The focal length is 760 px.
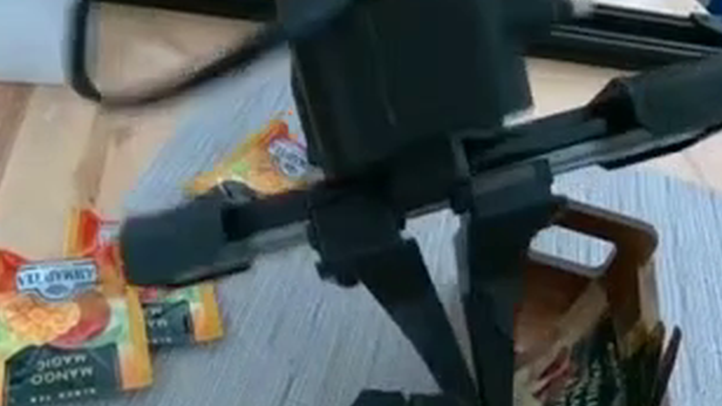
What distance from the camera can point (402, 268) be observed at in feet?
0.71

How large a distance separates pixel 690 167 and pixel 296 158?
26.9 cm

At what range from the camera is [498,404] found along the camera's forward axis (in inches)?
8.91

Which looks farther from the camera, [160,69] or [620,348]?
[160,69]

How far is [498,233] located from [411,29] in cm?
6.2

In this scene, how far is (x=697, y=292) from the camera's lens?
411mm

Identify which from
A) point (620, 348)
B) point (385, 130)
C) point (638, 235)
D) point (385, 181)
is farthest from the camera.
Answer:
point (638, 235)

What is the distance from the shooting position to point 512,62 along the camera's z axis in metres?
0.20

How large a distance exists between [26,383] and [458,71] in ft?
0.65

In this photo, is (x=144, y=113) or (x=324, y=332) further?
(x=144, y=113)

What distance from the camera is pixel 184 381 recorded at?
0.30 meters

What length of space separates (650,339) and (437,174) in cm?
9.2

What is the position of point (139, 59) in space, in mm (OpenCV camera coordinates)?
(-138, -88, 477)

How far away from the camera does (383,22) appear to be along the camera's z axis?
201mm

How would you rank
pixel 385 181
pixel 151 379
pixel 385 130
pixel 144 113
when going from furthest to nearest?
pixel 144 113
pixel 151 379
pixel 385 181
pixel 385 130

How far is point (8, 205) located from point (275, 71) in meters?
0.20

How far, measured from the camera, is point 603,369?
0.24 meters

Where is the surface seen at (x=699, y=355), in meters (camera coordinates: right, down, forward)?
(0.166, 0.075, 0.374)

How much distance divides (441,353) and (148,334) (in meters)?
0.14

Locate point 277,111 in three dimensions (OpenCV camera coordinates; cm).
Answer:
(-5.0, -5.4, 46.2)

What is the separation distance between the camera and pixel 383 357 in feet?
1.08

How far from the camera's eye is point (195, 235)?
232 mm

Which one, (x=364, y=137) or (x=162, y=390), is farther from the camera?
(x=162, y=390)
